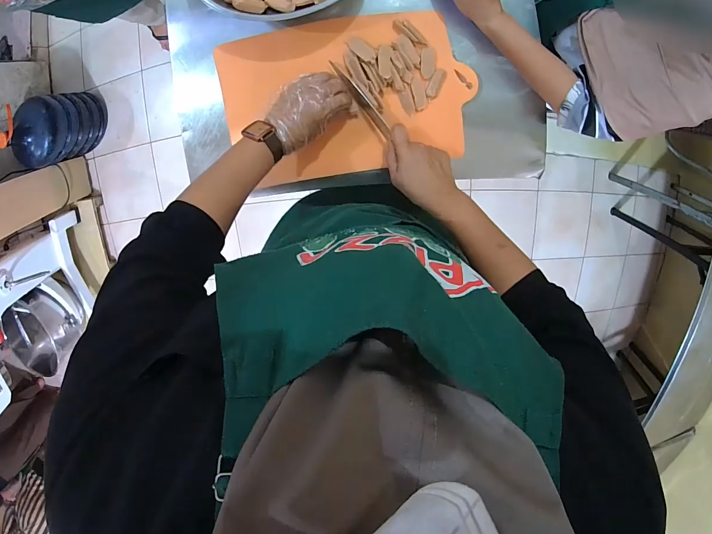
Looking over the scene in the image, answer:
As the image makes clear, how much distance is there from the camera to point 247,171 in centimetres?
38.5

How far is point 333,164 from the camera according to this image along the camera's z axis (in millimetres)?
521

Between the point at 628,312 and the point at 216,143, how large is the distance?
2058 mm

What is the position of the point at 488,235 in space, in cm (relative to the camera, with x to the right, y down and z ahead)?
(15.7, -3.8, 40.8)

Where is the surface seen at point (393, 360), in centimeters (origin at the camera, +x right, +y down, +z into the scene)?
(2.0, 4.9, 18.6)

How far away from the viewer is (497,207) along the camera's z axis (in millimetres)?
1299

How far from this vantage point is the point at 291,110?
0.409 metres

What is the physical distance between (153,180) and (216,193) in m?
1.116

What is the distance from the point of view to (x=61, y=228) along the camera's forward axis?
1085 mm

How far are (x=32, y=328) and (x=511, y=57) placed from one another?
195.0cm

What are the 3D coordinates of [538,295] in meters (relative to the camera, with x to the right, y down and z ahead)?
(0.209, 0.030, 0.375)

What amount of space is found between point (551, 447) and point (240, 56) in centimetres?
58.0

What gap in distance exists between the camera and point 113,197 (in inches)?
48.77

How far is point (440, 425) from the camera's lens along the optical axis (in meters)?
0.157

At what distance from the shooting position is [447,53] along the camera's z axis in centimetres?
45.3

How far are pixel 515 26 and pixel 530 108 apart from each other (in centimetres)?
14.8

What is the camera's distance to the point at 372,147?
1.701ft
